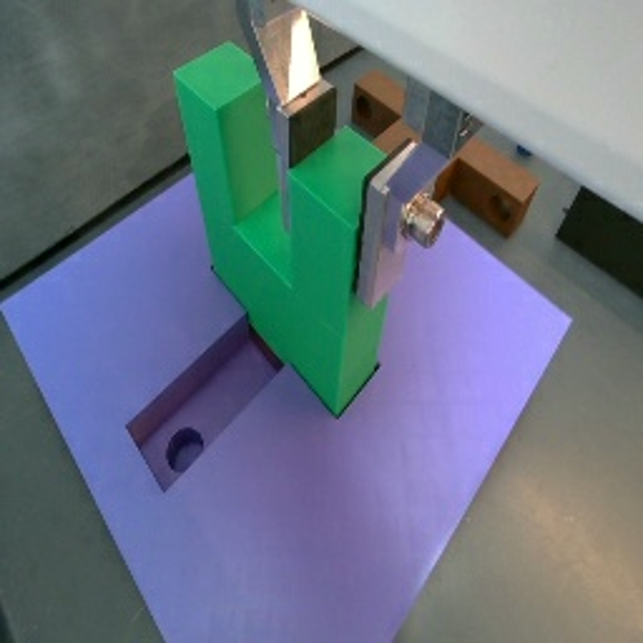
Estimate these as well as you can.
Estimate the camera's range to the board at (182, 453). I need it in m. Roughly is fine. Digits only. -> 0.21
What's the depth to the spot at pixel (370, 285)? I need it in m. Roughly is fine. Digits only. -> 0.13
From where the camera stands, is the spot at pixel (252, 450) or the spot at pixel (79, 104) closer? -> spot at pixel (252, 450)
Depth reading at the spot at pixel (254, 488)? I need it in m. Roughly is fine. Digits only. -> 0.17
